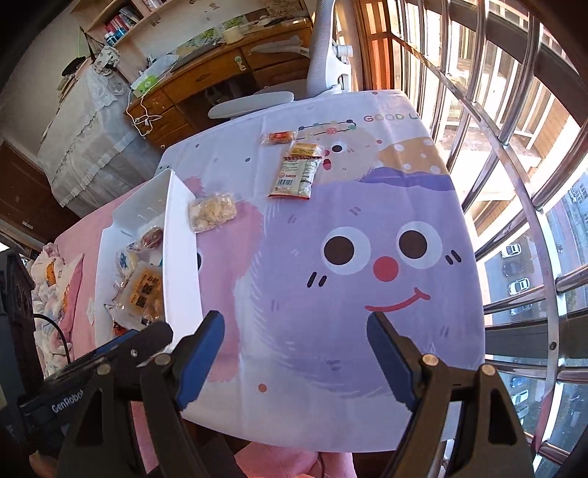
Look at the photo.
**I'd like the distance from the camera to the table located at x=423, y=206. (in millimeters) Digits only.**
279

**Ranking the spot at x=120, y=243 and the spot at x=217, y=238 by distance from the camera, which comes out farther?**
spot at x=120, y=243

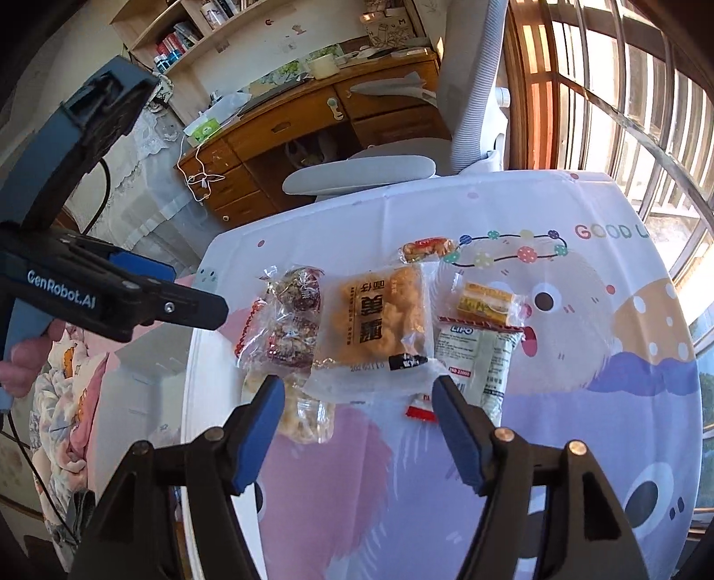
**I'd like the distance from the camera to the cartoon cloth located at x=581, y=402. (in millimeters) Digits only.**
138

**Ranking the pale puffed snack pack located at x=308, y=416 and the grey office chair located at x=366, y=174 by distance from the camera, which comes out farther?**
grey office chair

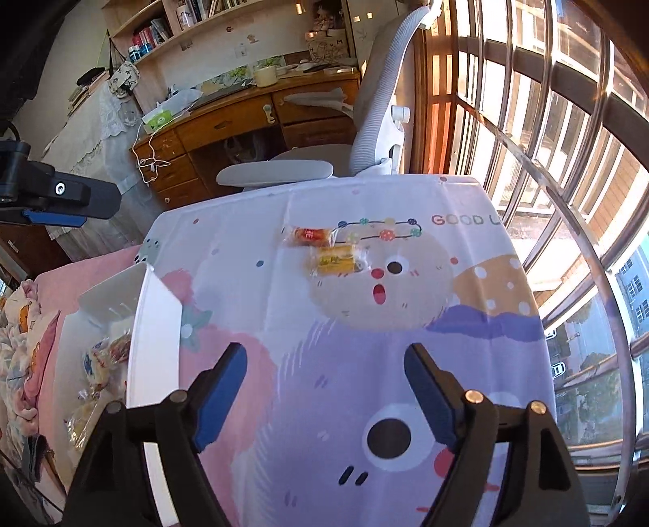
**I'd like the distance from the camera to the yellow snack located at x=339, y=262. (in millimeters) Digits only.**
283

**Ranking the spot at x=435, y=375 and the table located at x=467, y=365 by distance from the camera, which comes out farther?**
table located at x=467, y=365

